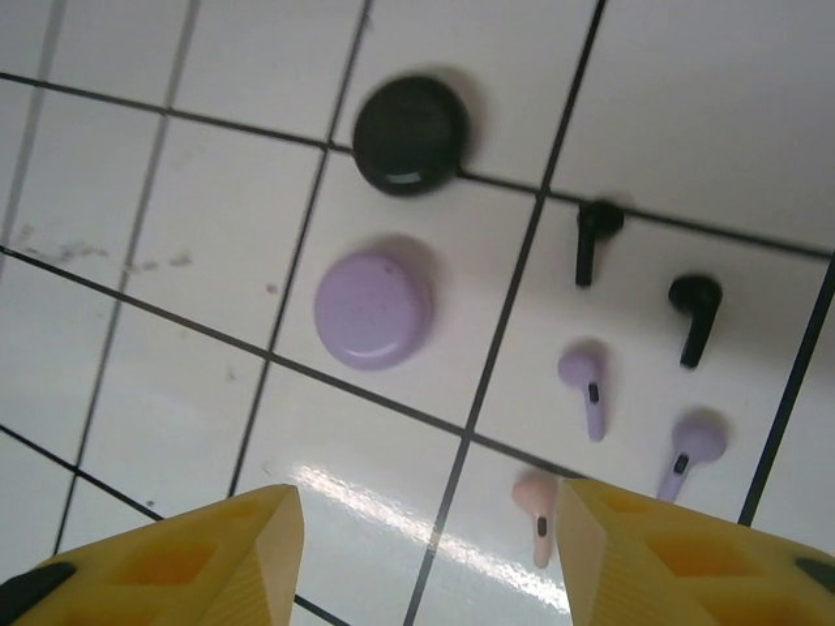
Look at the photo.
The side-to-side move that centers the gripper on the pink earbud is 4.4 cm right.
I can touch the shut black round case @ (409, 134) with my fingertips by moving 0.6 cm left, 4.7 cm up and 14.2 cm forward.
The gap between the jaw tips and the shut lilac round case @ (373, 309) is about 11.7 cm.
Relative to where the jaws point in the wrist view, the pink earbud is 8.1 cm down.
Ignoring sideways offset, the pink earbud is ahead of the fingertips along the gripper's axis by 7.4 cm.
